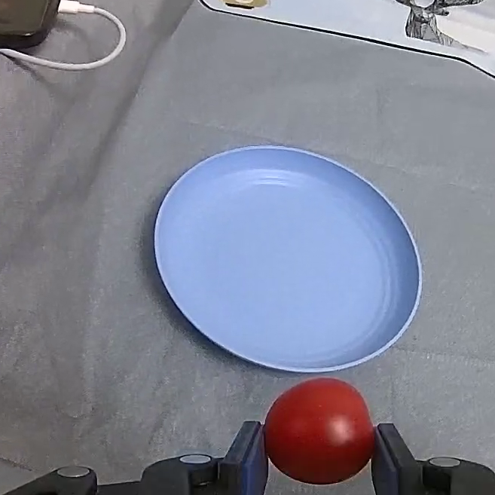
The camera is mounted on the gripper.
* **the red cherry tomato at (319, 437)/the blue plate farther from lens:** blue plate
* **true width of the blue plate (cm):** 19.4
